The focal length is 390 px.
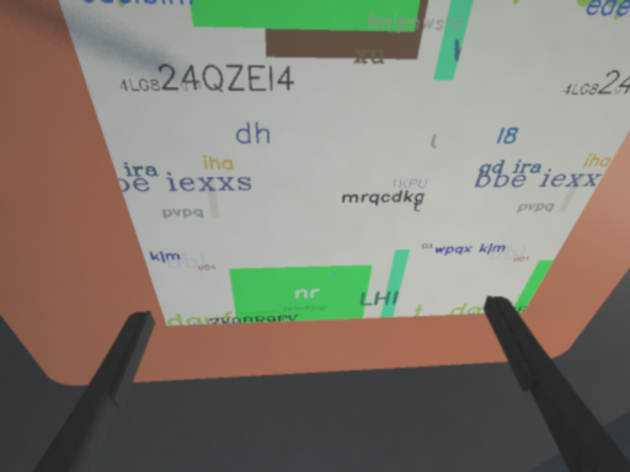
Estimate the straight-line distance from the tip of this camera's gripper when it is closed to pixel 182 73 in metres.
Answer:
0.093

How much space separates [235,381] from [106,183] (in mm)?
161

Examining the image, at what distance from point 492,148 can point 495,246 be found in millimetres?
59

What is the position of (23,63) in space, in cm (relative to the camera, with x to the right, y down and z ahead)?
(-9.6, -5.7, 13.0)

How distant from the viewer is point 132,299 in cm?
20.5

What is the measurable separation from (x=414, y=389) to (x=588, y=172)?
0.616 feet

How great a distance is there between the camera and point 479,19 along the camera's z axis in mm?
131

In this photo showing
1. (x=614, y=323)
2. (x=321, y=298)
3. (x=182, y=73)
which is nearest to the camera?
(x=182, y=73)

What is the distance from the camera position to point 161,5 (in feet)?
0.400

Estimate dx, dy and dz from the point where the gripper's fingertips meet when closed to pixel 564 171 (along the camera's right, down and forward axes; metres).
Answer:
(0.109, -0.050, 0.060)

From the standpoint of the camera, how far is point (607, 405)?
1.086 feet

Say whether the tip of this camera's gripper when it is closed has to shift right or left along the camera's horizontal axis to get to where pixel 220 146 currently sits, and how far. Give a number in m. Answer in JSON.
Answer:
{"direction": "left", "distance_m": 0.038}

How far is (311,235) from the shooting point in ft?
0.611

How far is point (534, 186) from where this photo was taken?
0.177m

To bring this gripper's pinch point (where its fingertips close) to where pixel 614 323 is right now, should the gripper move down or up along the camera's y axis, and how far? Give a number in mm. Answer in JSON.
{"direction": "down", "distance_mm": 36}

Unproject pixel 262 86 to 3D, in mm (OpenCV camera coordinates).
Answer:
(-19, -53, 140)

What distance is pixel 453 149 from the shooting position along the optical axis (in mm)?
162

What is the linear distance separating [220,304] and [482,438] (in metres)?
0.288

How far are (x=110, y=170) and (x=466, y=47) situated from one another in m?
0.142

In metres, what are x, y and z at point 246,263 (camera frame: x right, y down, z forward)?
(-0.034, 0.014, 0.195)

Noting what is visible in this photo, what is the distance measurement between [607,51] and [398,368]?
0.682ft

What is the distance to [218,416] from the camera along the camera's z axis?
29.3cm

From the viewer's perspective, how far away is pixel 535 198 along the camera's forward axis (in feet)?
0.597

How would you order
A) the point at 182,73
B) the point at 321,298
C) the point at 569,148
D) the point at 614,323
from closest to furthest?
the point at 182,73 → the point at 569,148 → the point at 321,298 → the point at 614,323

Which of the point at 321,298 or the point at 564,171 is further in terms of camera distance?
the point at 321,298
